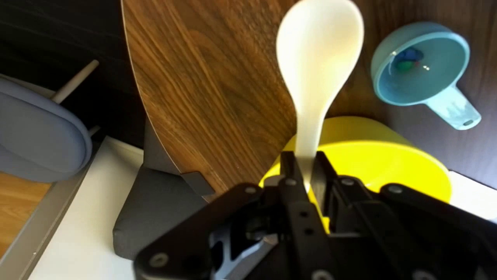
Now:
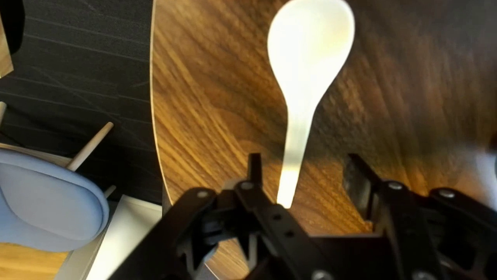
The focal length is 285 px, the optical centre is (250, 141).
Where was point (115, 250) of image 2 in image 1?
[97, 186]
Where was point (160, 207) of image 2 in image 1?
[141, 151]
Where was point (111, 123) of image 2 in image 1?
[96, 61]
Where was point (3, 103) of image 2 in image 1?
out of view
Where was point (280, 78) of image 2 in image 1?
out of view
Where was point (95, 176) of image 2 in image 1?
[79, 114]
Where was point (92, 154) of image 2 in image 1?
[76, 91]
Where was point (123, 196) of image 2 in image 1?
[107, 136]
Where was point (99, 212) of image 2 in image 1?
[82, 147]
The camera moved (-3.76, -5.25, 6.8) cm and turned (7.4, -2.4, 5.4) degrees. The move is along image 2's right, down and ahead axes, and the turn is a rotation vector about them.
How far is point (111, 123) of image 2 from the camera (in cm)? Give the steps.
In image 1: (96, 61)
Lens distortion: small
With the camera's turn undone = (96, 61) rotated by (-7.4, 2.4, -5.4) degrees = (110, 114)
Parallax in y = 114 − 123 = -9 px, too small to triangulate
Depth by eye ≈ 154.6 cm
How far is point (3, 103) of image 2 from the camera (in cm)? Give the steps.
In image 1: out of view, so can't triangulate
Depth by eye ≈ 149.1 cm
